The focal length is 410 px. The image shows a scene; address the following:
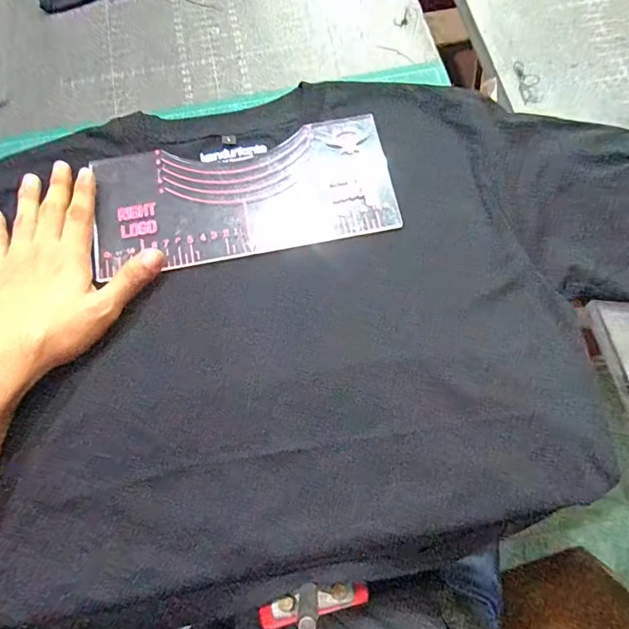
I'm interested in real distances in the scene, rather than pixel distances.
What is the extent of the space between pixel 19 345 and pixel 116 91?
0.269 metres

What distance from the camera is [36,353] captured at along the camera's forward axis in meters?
0.281

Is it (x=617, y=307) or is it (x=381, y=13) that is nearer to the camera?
(x=617, y=307)

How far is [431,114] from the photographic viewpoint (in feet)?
1.236

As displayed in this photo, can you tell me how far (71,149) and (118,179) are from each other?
2.31 inches

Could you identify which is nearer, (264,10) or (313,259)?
(313,259)

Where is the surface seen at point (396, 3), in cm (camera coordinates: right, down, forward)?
(8.6, -32.7, 43.2)

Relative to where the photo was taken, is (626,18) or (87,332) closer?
(87,332)

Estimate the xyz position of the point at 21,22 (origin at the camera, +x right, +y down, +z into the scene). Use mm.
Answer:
(-303, -302, 425)

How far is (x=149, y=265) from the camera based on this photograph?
32.4 cm

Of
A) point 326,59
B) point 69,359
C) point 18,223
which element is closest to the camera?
point 69,359

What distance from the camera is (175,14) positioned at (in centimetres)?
42.7

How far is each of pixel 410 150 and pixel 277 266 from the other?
0.525 ft

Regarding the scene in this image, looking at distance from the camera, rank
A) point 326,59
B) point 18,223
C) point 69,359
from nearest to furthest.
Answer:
point 69,359
point 18,223
point 326,59

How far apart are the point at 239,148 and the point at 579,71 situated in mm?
346

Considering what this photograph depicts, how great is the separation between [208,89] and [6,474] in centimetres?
36.8

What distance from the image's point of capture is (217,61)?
411mm

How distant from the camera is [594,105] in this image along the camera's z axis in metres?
0.396

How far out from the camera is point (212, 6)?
433mm

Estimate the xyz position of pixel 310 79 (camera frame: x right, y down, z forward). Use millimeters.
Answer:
(-4, -228, 400)

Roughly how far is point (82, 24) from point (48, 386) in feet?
1.237

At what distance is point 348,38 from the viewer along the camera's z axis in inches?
16.57

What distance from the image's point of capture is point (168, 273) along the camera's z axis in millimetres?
332
